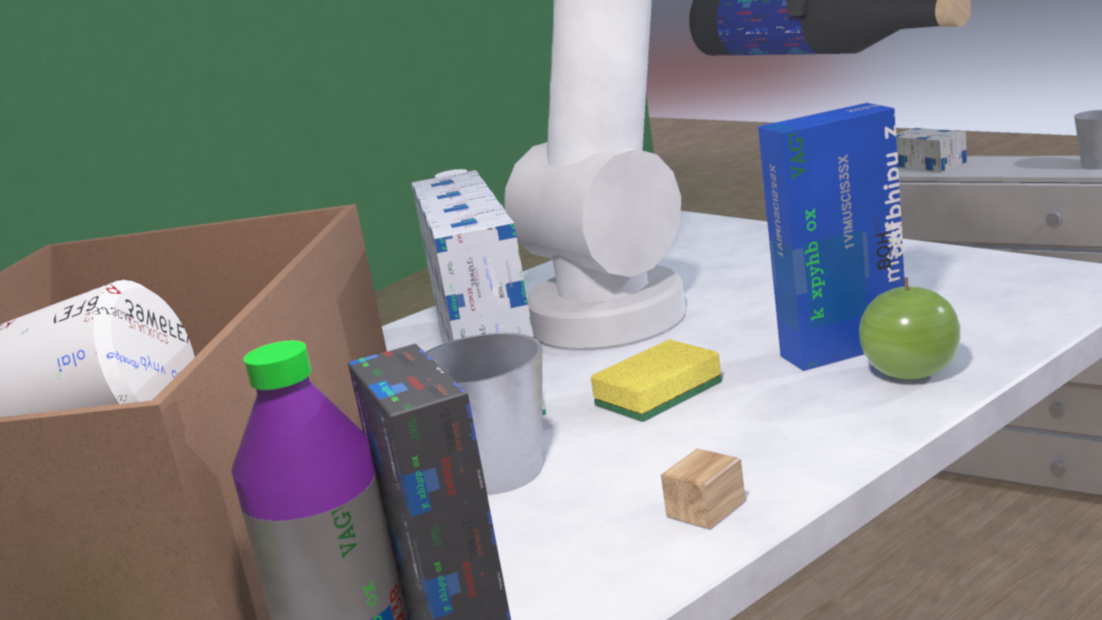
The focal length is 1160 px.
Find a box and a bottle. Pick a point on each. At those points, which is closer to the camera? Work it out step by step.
Box: pixel (831, 226), depth ~ 86.8 cm
Bottle: pixel (312, 499), depth ~ 55.3 cm
Comparison: 55.3 < 86.8
Closer: bottle
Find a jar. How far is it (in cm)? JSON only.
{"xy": [91, 351], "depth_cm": 60.6}
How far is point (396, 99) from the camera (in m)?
4.443
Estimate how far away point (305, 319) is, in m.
0.765
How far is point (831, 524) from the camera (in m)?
0.705
